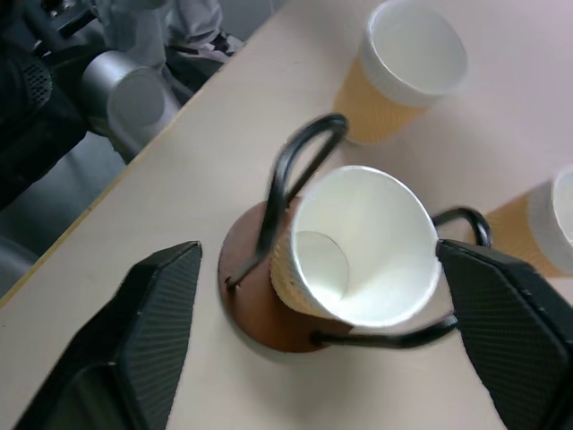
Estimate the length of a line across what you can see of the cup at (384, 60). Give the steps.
True size ≈ 6.6 cm
Opposite edges: (364, 32), (421, 112)
Size in pixels = sqrt((421 - 364)^2 + (112 - 32)^2) = 98 px
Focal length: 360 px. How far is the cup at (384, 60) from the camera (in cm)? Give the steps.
Depth = focal length * true size / size in pixels = 360 * 6.6 / 98 = 24.2 cm
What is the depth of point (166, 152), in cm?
25.4
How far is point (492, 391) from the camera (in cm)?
7.7
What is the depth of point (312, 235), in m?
0.252
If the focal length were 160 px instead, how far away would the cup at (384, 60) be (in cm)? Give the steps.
Depth = focal length * true size / size in pixels = 160 * 6.6 / 98 = 10.8 cm
